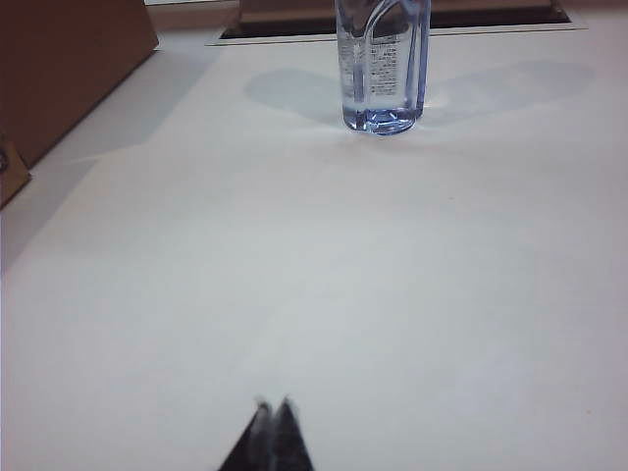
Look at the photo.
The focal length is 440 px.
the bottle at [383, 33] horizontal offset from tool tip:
44 millimeters to the right
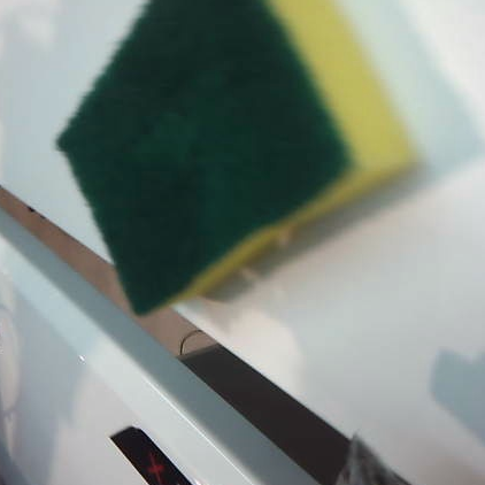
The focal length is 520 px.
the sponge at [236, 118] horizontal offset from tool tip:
11 millimeters to the right
